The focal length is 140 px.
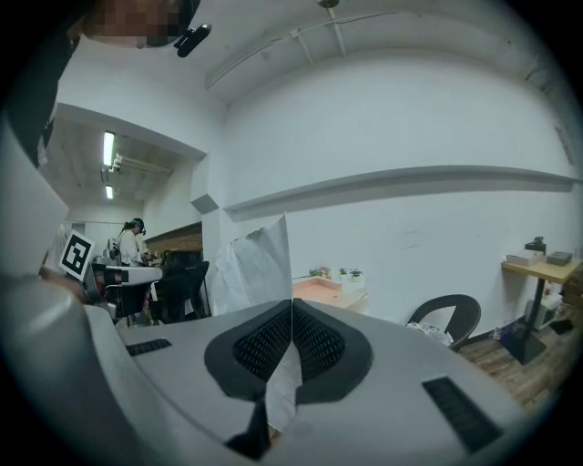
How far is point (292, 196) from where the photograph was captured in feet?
3.982

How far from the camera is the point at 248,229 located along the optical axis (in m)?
1.434

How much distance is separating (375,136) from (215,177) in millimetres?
1540

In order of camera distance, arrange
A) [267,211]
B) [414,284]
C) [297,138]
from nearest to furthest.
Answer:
[414,284] < [297,138] < [267,211]

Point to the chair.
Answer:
[465, 319]

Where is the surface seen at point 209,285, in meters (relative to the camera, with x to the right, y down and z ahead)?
(-0.975, 0.639, 1.446)

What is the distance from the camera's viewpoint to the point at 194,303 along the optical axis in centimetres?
117.5

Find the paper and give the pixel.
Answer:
[254,269]

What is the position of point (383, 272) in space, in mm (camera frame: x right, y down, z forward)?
(672, 299, 882)

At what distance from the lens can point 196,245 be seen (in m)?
1.945

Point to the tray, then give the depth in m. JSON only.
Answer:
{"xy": [324, 288], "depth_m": 0.816}

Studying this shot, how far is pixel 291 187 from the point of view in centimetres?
104.8

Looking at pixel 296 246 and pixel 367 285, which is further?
pixel 296 246

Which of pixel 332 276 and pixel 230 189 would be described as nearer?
pixel 332 276

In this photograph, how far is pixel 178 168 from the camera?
2.233 meters

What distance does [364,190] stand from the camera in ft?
3.122

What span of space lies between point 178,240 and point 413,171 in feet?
11.307

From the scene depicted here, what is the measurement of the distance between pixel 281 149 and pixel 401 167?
93.8 cm

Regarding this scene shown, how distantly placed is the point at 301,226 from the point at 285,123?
0.984 metres

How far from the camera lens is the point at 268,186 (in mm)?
1144
